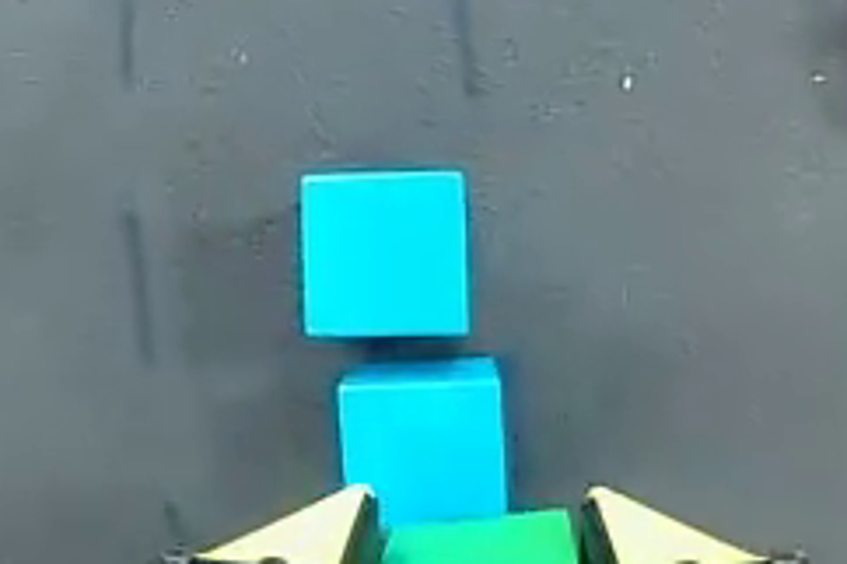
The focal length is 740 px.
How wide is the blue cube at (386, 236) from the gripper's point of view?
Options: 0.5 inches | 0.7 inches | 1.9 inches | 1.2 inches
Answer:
1.2 inches
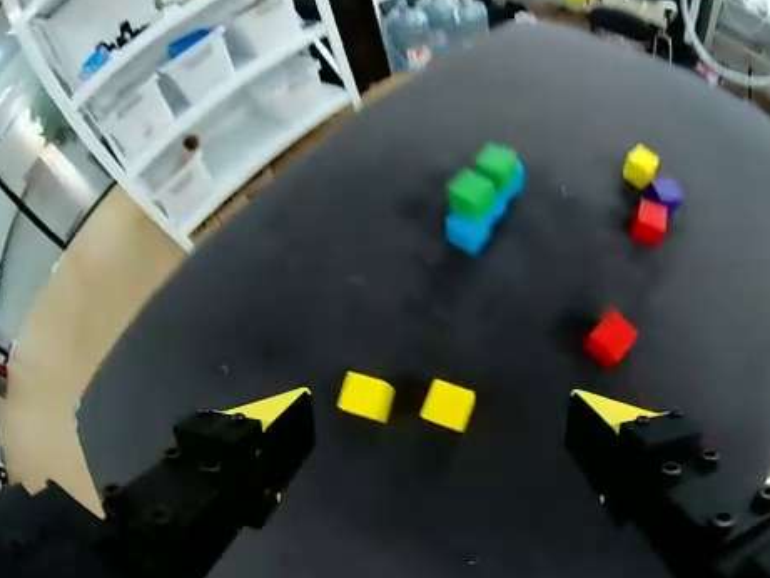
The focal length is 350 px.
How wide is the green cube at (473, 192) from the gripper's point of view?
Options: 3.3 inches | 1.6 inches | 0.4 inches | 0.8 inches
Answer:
1.6 inches
